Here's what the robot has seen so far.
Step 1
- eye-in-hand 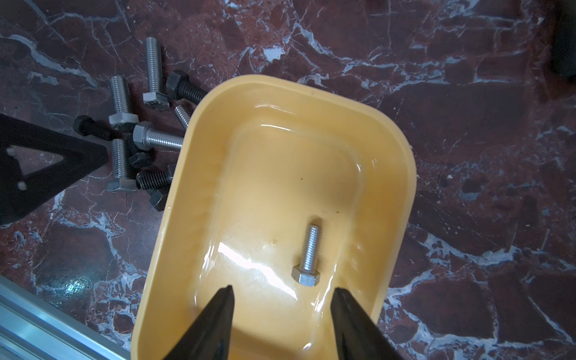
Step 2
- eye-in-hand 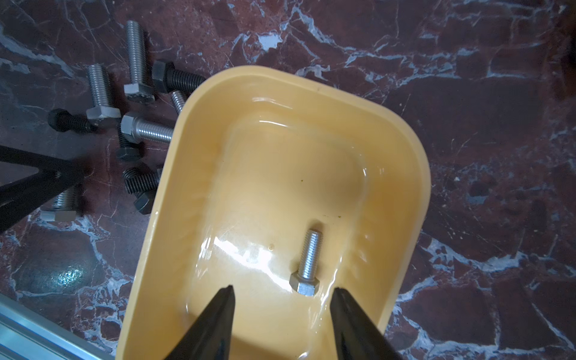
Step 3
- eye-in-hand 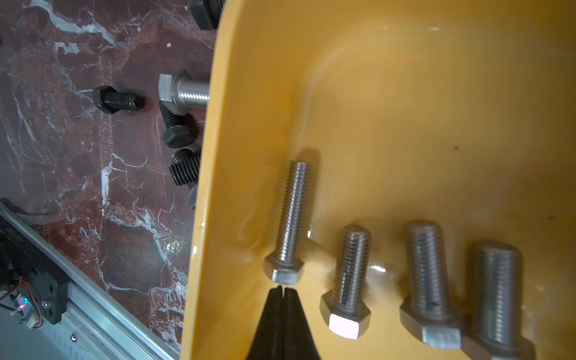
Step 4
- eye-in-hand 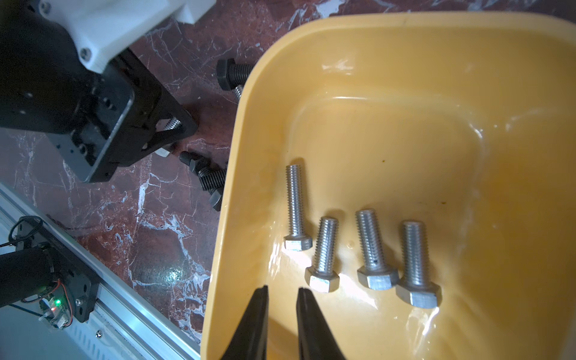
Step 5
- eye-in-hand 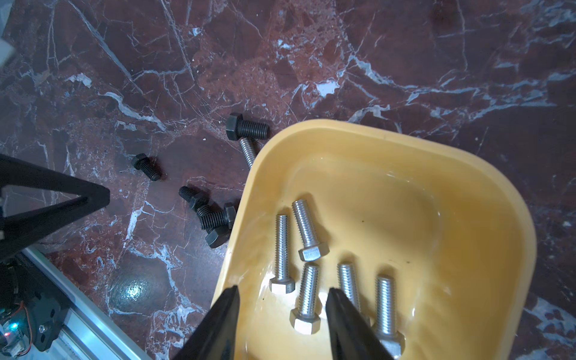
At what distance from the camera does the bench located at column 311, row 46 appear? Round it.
Maybe 21 centimeters.
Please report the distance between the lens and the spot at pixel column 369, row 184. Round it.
Around 18 centimeters.
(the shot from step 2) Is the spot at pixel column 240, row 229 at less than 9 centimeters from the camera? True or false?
False.
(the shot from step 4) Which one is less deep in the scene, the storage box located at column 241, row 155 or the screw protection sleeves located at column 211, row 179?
I'd say the storage box.
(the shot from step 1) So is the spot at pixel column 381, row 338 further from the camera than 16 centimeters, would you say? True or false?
False.
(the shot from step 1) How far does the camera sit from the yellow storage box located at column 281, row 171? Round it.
It's roughly 20 centimeters from the lens.
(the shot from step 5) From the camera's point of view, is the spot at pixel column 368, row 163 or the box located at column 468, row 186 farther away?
My answer is the spot at pixel column 368, row 163.
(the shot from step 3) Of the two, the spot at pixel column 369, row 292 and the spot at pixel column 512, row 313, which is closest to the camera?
The spot at pixel column 512, row 313 is nearer.
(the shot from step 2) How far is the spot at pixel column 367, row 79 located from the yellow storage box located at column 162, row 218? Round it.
About 20 centimeters apart.
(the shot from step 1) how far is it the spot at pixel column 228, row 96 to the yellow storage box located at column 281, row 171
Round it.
That's roughly 8 centimeters.
